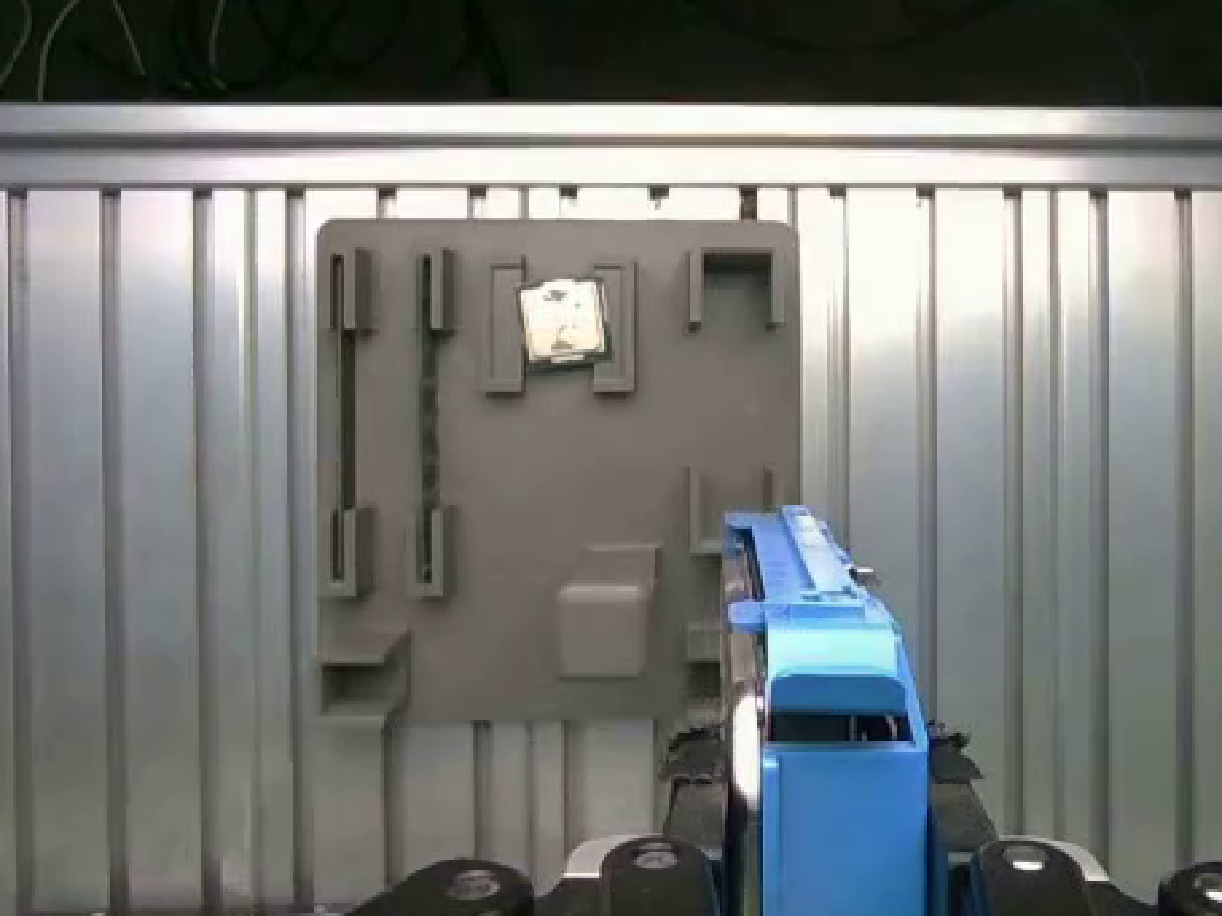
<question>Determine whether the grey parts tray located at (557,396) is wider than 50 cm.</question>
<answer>No</answer>
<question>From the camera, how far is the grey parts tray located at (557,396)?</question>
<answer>About 46.1 cm</answer>
